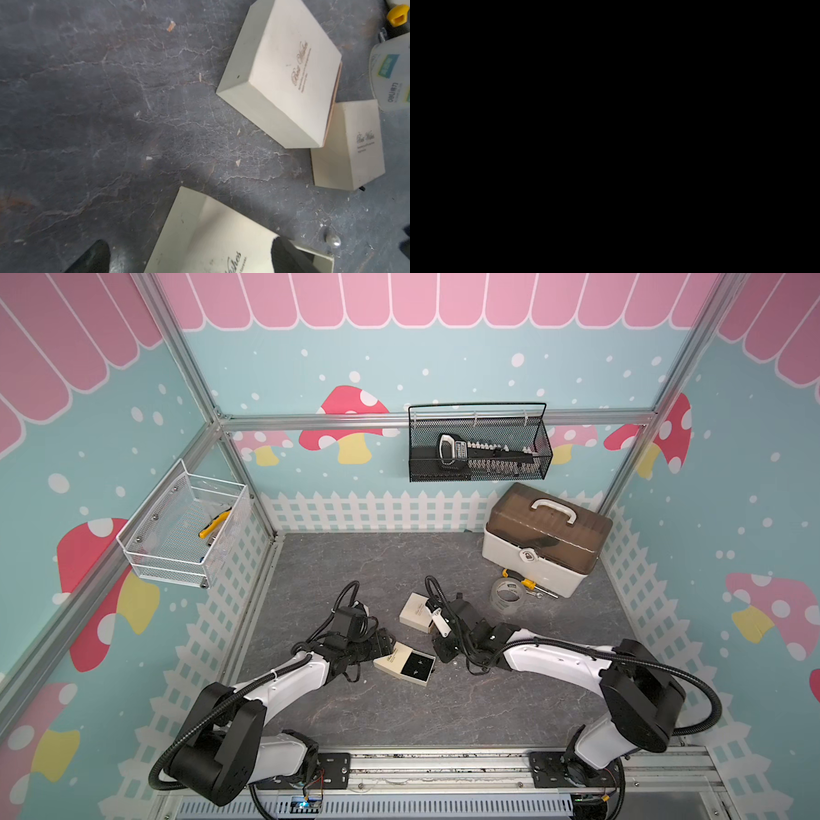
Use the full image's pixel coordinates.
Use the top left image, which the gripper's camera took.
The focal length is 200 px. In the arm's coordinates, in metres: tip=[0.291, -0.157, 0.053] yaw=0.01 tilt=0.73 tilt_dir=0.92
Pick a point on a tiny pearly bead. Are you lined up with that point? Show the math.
Tiny pearly bead: at (333, 241)
Going straight down, the gripper lands at: (165, 230)
Error right in the picture ≈ 0.196 m
Error up in the picture ≈ -0.042 m
Picture right, in the arm's axes = (cos(yaw), sin(yaw)) = (cos(0.01), sin(0.01)) = (1.000, 0.010)
Picture up, in the arm's axes = (-sin(yaw), cos(yaw)) = (-0.010, 1.000)
Move = error right × picture right + error up × picture up = 0.196 × (1.000, 0.010) + (-0.042) × (-0.010, 1.000) = (0.196, -0.040) m
Goal = tip + move = (0.291, -0.157) + (0.196, -0.040) = (0.487, -0.197) m
Length of the move = √(0.196² + (-0.040)²) = 0.200 m
Lined up (within 0.02 m)? 0.200 ≥ 0.02, so no
